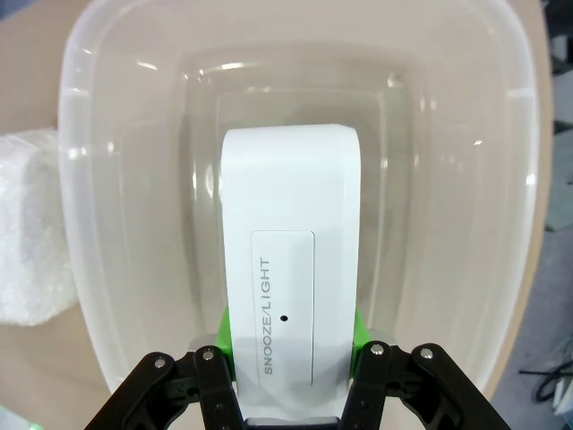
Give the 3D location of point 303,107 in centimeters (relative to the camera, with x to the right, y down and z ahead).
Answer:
(1.0, -7.6, 20.9)

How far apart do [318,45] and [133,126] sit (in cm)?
12.6

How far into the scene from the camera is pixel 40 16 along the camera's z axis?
195mm

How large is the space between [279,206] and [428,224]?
0.501 ft

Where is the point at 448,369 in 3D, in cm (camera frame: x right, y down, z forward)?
(5.1, 4.7, 8.7)

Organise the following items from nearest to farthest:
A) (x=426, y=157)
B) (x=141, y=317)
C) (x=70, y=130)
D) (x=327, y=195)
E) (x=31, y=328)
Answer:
(x=327, y=195), (x=70, y=130), (x=141, y=317), (x=426, y=157), (x=31, y=328)

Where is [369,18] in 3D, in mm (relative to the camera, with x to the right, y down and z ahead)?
(53, -130, 177)

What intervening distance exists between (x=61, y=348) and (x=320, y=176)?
36.9 centimetres

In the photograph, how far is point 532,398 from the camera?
1.35m

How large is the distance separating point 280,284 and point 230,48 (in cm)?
17.1

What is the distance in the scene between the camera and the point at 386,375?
0.295ft

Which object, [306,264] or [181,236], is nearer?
[306,264]

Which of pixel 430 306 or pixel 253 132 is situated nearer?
pixel 253 132

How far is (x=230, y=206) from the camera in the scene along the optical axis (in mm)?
98

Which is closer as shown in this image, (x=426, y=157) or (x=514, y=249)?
(x=514, y=249)

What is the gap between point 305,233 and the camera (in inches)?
3.88

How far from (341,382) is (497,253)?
0.09 m

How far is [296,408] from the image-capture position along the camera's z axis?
0.11 metres

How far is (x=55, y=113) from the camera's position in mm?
220

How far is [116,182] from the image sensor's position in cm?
15.6

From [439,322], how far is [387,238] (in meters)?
0.07

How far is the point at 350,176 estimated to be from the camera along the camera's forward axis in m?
0.10

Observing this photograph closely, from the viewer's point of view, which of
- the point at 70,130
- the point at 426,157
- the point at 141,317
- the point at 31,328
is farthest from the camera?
the point at 31,328
